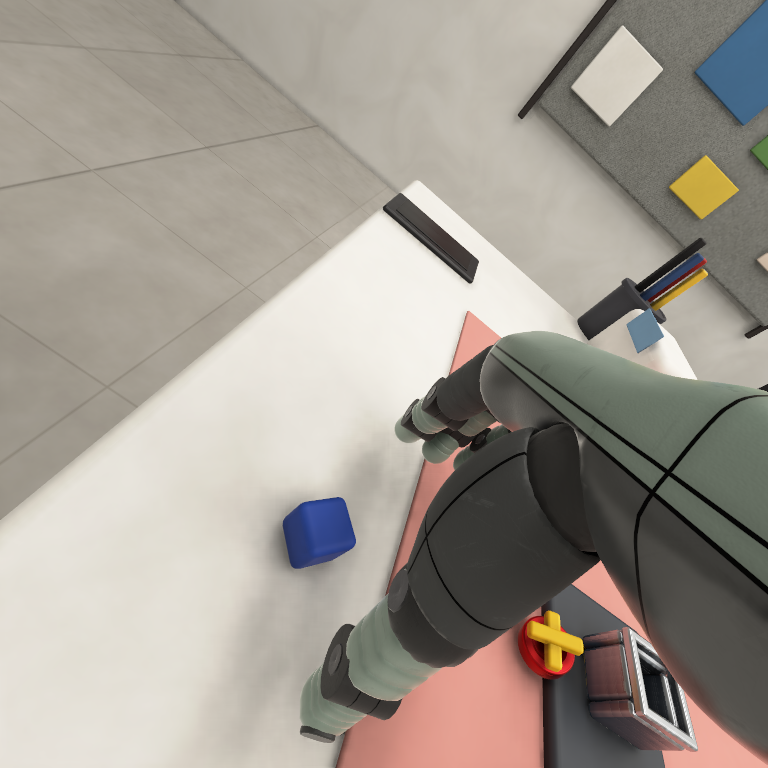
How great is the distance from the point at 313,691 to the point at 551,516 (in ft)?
0.362

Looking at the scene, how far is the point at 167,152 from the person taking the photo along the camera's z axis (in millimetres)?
1584

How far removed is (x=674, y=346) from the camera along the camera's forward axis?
54.9cm

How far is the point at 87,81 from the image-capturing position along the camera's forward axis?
155.3 cm

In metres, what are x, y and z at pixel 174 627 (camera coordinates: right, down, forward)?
(-0.081, 0.094, 0.154)

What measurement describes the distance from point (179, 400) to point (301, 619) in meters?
0.123

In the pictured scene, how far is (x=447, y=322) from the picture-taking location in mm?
429

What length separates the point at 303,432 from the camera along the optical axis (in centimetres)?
24.1

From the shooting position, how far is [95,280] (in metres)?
1.084

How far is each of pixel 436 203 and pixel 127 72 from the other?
1956 mm

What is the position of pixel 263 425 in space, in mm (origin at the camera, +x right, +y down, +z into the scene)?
(-69, 24, 228)

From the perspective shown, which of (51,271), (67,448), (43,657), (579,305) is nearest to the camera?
(43,657)

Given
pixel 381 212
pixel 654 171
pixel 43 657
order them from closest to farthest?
pixel 43 657, pixel 381 212, pixel 654 171

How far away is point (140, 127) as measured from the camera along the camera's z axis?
157.7cm

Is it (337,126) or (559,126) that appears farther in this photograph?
(337,126)

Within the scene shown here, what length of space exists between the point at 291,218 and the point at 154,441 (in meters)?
1.843

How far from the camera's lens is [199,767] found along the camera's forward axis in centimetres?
13.7

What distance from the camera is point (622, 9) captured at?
6.287 feet

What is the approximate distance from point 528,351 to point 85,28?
8.640 ft

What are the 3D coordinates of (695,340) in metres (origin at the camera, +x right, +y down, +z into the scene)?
(2.178, -0.304, 2.787)

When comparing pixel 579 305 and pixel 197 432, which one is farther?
pixel 579 305

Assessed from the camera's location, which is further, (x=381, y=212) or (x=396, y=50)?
(x=396, y=50)

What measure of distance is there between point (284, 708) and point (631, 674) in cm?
18.9
